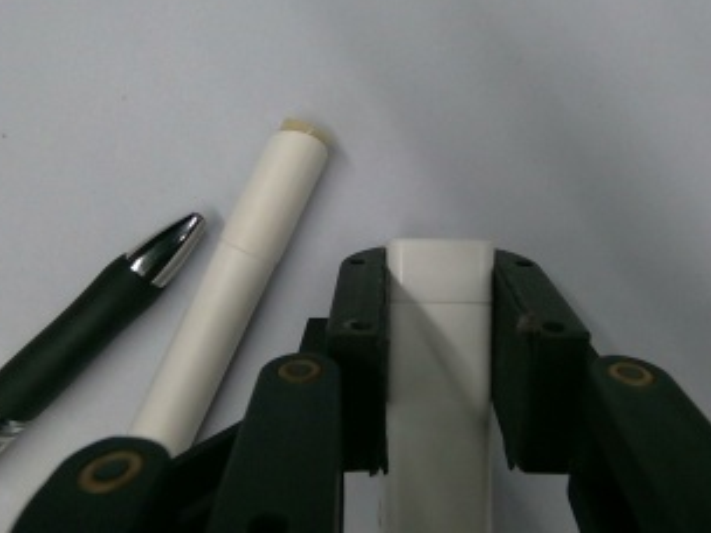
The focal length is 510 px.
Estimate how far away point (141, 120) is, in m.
0.114
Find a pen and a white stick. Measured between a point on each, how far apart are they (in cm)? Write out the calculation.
Pen: pixel (66, 347), depth ~ 10.2 cm
White stick: pixel (235, 288), depth ~ 10.3 cm
Difference across the image ~ 3.6 cm
Depth difference = 10.3 - 10.2 = 0.1 cm
Straight-line distance = sqrt(difference across the image**2 + depth difference**2) = sqrt(3.6**2 + 0.1**2) = 3.6 cm
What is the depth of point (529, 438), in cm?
7.4
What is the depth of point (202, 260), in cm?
11.2
